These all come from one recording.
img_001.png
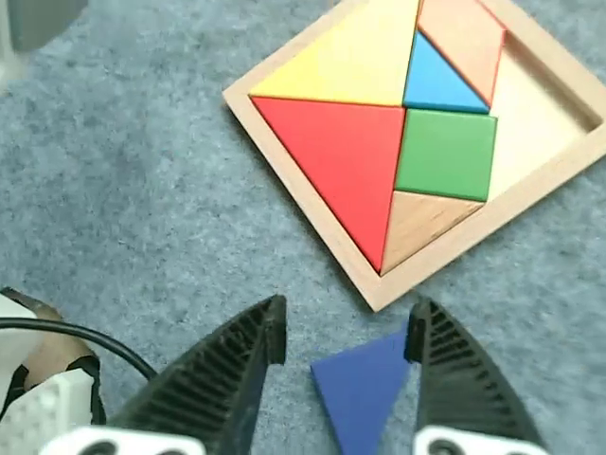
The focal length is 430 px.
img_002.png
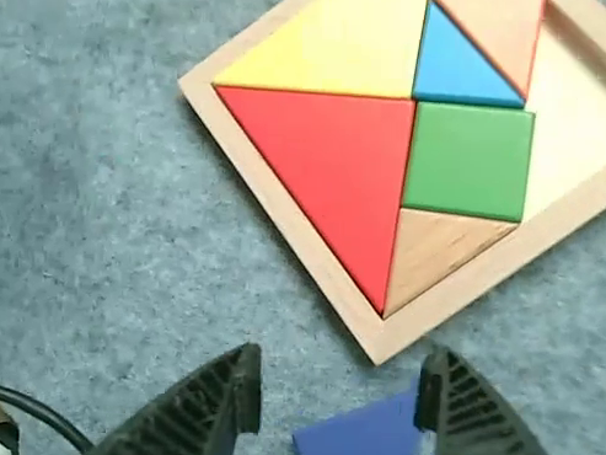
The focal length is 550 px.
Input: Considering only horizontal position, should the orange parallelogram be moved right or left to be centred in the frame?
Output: left
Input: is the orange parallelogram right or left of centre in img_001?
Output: right
